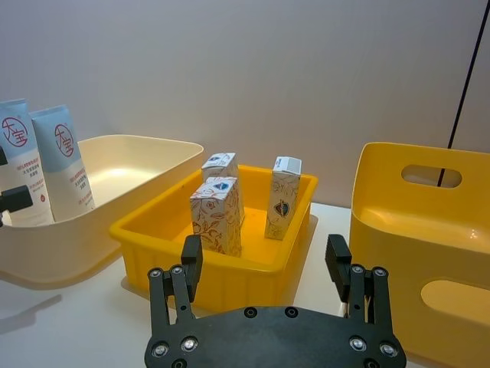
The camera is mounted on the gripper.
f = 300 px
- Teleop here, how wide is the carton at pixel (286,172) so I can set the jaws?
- 3 cm.
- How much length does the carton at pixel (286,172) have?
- 11 cm.
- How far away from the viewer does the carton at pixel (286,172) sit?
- 37 cm.
